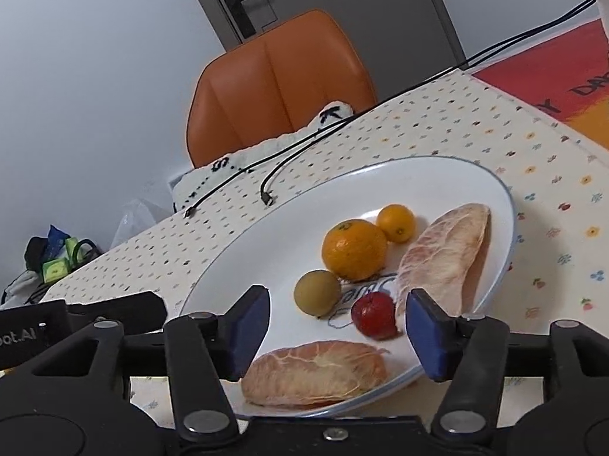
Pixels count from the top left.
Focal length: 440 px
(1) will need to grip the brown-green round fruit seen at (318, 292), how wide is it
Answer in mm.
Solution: 26 millimetres wide.
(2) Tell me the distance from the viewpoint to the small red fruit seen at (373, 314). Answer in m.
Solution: Depth: 0.206 metres.
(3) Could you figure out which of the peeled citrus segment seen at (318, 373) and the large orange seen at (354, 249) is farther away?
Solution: The large orange sits farther back.
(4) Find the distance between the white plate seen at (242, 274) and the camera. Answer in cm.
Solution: I'd estimate 29.5 centimetres.
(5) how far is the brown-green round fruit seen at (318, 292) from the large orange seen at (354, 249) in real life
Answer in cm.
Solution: About 3.3 centimetres apart.
